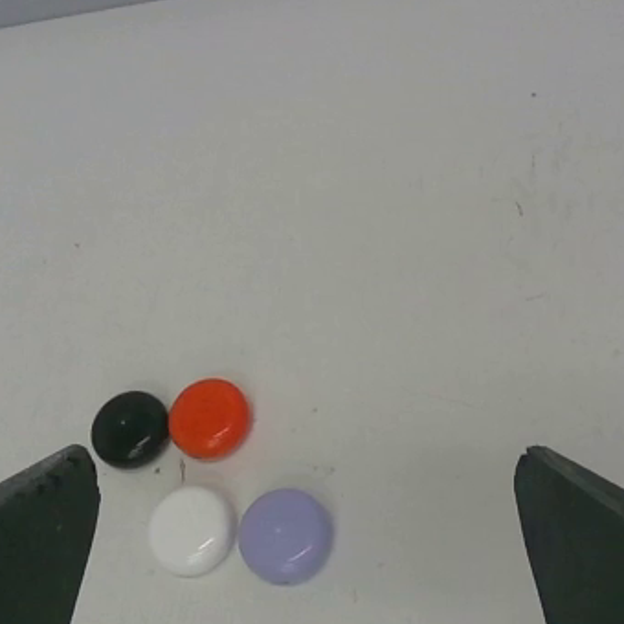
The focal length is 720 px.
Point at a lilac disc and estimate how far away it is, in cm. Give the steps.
Position in the image: (285, 529)
Opposite edges: (252, 570), (318, 504)
Apparent size = sqrt((318 - 252)^2 + (570 - 504)^2) = 93 px
True size: about 4.8 cm
Distance from the camera = focal length * true size / apparent size = 720 * 4.8 / 93 = 37.2 cm
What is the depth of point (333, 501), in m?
0.390
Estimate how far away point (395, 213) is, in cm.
47.6
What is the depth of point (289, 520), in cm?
37.0
